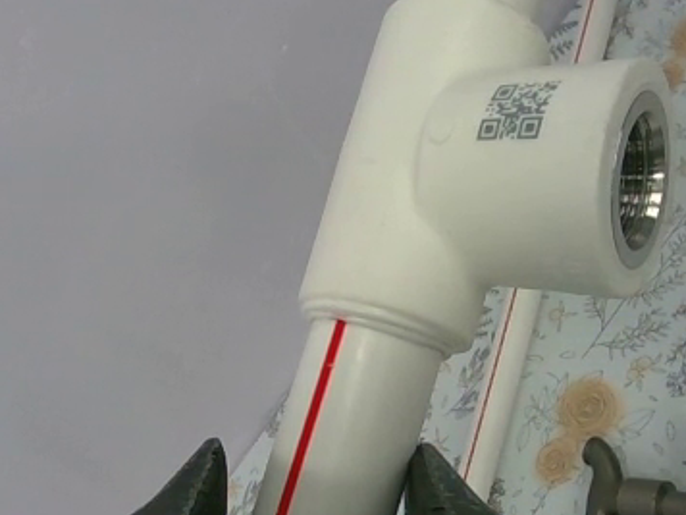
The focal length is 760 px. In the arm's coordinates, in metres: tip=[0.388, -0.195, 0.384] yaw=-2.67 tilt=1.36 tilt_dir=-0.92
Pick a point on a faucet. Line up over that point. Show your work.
Faucet: at (642, 502)
Where the gripper would land: (321, 464)
Offset right in the image ~ -0.044 m (measured parallel to the ground, though from here the point appears right of the landing spot)
Offset up in the image ~ 0.067 m (measured parallel to the ground, though from here the point appears below the landing spot)
Image right, in the arm's axes = (cos(yaw), sin(yaw)) = (cos(-2.67), sin(-2.67)) = (-0.891, -0.454)
Image up, in the arm's axes = (-sin(yaw), cos(yaw)) = (0.454, -0.891)
Move = offset right * image right + offset up * image up = -0.044 * (-0.891, -0.454) + 0.067 * (0.454, -0.891) = (0.070, -0.040) m
New position = tip + move = (0.388, -0.195) + (0.070, -0.040) = (0.458, -0.235) m
Distance to move = sqrt(0.070**2 + (-0.040)**2) = 0.081 m
Lined up to begin with (within 0.02 m)? 0.081 >= 0.02, so no
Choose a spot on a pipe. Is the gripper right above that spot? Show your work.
Pipe: at (505, 367)
Where the gripper would land: (321, 464)
Offset right in the image ~ -0.131 m (measured parallel to the ground, though from here the point appears right of the landing spot)
Offset up in the image ~ 0.188 m
Image right, in the arm's axes = (cos(yaw), sin(yaw)) = (cos(-2.67), sin(-2.67)) = (-0.891, -0.454)
Image up, in the arm's axes = (-sin(yaw), cos(yaw)) = (0.454, -0.891)
Move = offset right * image right + offset up * image up = -0.131 * (-0.891, -0.454) + 0.188 * (0.454, -0.891) = (0.202, -0.108) m
New position = tip + move = (0.388, -0.195) + (0.202, -0.108) = (0.590, -0.303) m
Distance to move = sqrt(0.202**2 + (-0.108)**2) = 0.229 m
Lined up (within 0.02 m)? 0.229 >= 0.02, so no
